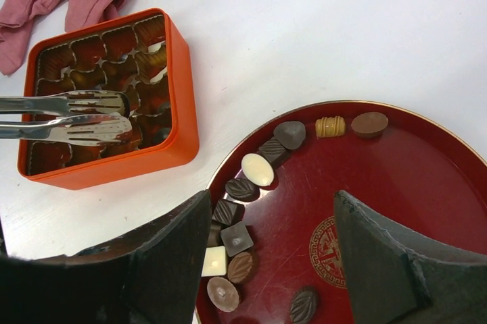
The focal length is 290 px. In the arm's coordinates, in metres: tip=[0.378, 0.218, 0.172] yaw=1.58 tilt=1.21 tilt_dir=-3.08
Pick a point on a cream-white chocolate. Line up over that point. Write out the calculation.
Cream-white chocolate: pixel (257, 168)
Going straight down, the gripper lands at: (293, 226)
Gap right in the image ≈ -0.035 m
Gap up in the image ≈ 0.058 m
Image right, in the arm's axes = (cos(yaw), sin(yaw)) = (cos(1.58), sin(1.58)) = (-0.009, 1.000)
Image up, in the arm's axes = (-sin(yaw), cos(yaw)) = (-1.000, -0.009)
Move = gap right × image right + gap up × image up = -0.035 × (-0.009, 1.000) + 0.058 × (-1.000, -0.009) = (-0.058, -0.036) m
Target = tip + move = (0.378, 0.218) + (-0.058, -0.036) = (0.320, 0.182) m
Length of the move = √((-0.058)² + (-0.036)²) = 0.068 m
Lined up already (within 0.02 m)? 0.068 ≥ 0.02, so no
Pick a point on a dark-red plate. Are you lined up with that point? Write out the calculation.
Dark-red plate: pixel (412, 171)
Going straight down, the gripper lands at: (293, 226)
Gap right in the image ≈ 0.120 m
Gap up in the image ≈ 0.053 m
Image right, in the arm's axes = (cos(yaw), sin(yaw)) = (cos(1.58), sin(1.58)) = (-0.009, 1.000)
Image up, in the arm's axes = (-sin(yaw), cos(yaw)) = (-1.000, -0.009)
Move = gap right × image right + gap up × image up = 0.120 × (-0.009, 1.000) + 0.053 × (-1.000, -0.009) = (-0.054, 0.120) m
Target = tip + move = (0.378, 0.218) + (-0.054, 0.120) = (0.324, 0.338) m
Length of the move = √((-0.054)² + 0.120²) = 0.132 m
Lined up (within 0.02 m)? 0.132 ≥ 0.02, so no
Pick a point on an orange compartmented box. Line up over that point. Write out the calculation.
Orange compartmented box: pixel (125, 55)
Going straight down, the gripper lands at: (293, 226)
Gap right in the image ≈ -0.203 m
Gap up in the image ≈ 0.209 m
Image right, in the arm's axes = (cos(yaw), sin(yaw)) = (cos(1.58), sin(1.58)) = (-0.009, 1.000)
Image up, in the arm's axes = (-sin(yaw), cos(yaw)) = (-1.000, -0.009)
Move = gap right × image right + gap up × image up = -0.203 × (-0.009, 1.000) + 0.209 × (-1.000, -0.009) = (-0.207, -0.205) m
Target = tip + move = (0.378, 0.218) + (-0.207, -0.205) = (0.171, 0.013) m
Length of the move = √((-0.207)² + (-0.205)²) = 0.291 m
Lined up already (within 0.02 m)? 0.291 ≥ 0.02, so no
